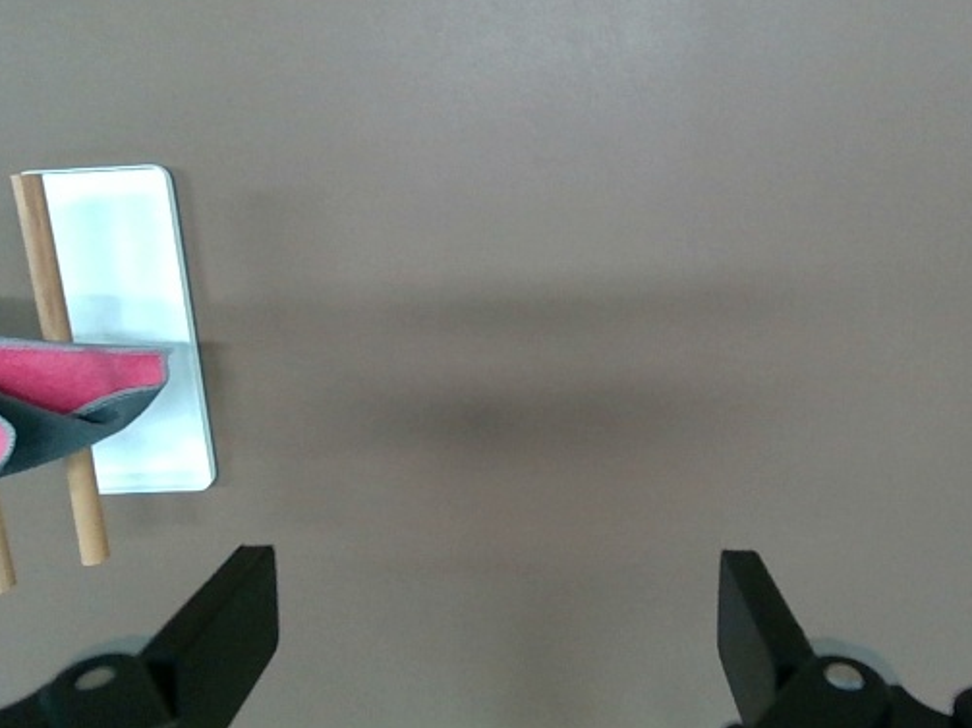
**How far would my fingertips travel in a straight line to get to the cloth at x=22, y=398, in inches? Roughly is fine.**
about 15 in

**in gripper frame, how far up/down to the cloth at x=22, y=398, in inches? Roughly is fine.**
1 in down

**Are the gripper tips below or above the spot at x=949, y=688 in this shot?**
above

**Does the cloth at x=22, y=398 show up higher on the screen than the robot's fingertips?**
yes

